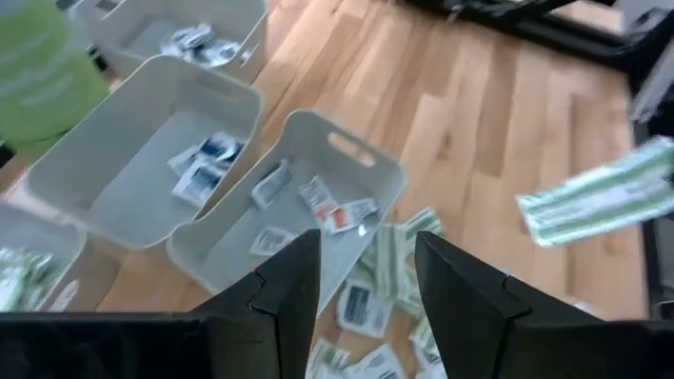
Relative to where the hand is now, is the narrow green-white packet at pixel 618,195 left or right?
right

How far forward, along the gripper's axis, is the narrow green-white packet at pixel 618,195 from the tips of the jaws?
around 9.3 centimeters

